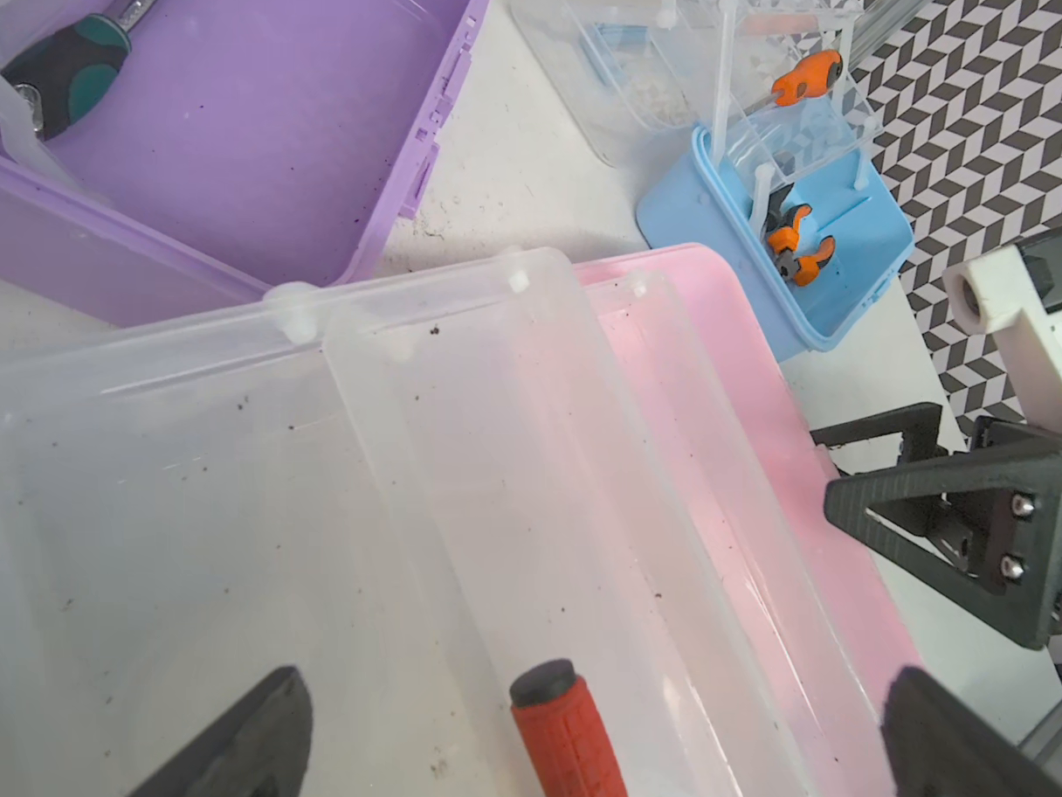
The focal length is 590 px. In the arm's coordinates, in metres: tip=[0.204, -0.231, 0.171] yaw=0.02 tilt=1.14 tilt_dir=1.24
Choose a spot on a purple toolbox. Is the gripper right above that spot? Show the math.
Purple toolbox: pixel (253, 149)
Spot straight below the gripper: (283, 701)
Gap right in the image ≈ -0.065 m
Gap up in the image ≈ 0.208 m
Image right, in the arm's axes = (cos(yaw), sin(yaw)) = (cos(0.02), sin(0.02)) = (1.000, 0.020)
Image up, in the arm's axes = (-sin(yaw), cos(yaw)) = (-0.020, 1.000)
Move = gap right * image right + gap up * image up = -0.065 * (1.000, 0.020) + 0.208 * (-0.020, 1.000) = (-0.069, 0.207) m
Target = tip + move = (0.204, -0.231) + (-0.069, 0.207) = (0.135, -0.024) m
Distance to move = sqrt((-0.069)^2 + 0.207^2) = 0.218 m
Lined up (within 0.02 m)? 0.218 >= 0.02, so no
